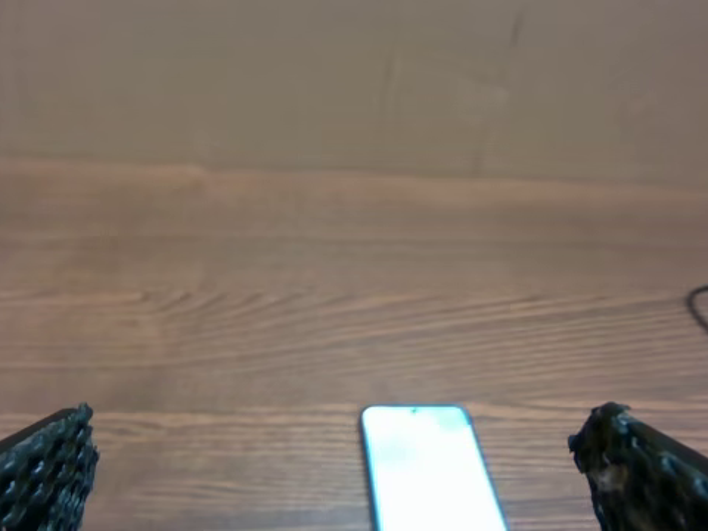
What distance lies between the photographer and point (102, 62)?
1.717 ft

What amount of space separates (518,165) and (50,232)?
1.924 ft

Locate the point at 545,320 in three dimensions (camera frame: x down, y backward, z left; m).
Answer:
(0.050, -0.447, -0.173)

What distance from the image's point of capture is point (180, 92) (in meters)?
0.55

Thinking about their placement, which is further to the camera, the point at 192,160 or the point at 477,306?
the point at 192,160

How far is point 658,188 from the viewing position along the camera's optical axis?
2.350 feet

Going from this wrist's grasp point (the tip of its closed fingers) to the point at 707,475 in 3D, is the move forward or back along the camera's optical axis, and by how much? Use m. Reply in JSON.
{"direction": "back", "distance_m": 0.025}

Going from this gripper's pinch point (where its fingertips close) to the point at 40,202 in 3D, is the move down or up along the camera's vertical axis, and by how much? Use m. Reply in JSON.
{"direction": "up", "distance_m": 0.101}

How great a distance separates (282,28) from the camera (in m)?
0.54

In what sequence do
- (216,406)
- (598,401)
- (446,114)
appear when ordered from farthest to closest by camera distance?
1. (446,114)
2. (598,401)
3. (216,406)

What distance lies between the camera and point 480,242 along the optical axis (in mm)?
536

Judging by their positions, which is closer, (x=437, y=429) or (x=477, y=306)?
(x=437, y=429)

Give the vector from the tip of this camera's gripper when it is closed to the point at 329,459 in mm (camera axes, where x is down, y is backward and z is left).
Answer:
(91, -212, 9)

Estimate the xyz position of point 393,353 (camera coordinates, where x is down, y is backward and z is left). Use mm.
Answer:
(71, -389, -31)

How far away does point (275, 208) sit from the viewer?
1.767 ft

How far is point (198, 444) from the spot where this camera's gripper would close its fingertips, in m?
0.24

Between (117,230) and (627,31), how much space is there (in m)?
0.64

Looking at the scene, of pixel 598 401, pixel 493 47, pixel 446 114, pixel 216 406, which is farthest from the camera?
pixel 446 114

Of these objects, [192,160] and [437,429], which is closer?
[437,429]

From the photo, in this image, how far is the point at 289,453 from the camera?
1.004ft

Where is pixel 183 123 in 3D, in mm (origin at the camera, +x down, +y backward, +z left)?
(-175, -576, 210)

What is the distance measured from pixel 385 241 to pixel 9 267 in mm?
358

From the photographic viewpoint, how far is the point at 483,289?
1.546 ft

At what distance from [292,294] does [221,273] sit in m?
0.07

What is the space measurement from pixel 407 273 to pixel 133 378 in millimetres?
264

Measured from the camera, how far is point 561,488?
0.32 meters

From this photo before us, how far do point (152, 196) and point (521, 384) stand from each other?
420 mm
